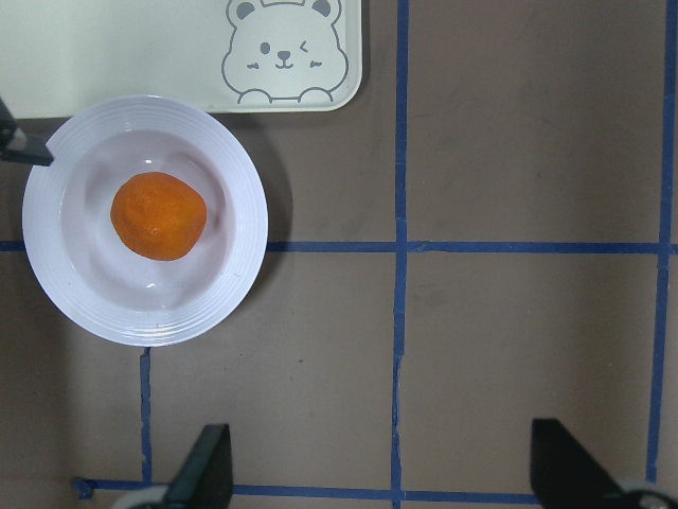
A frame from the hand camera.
Measured across, the white round plate at 132,299 comes to 22.0 cm.
In camera coordinates, the white round plate at 132,299 has a depth of 45.4 cm.
The real-world distance between the orange at 159,212 and the white round plate at 132,299 is approximately 10.6 cm.
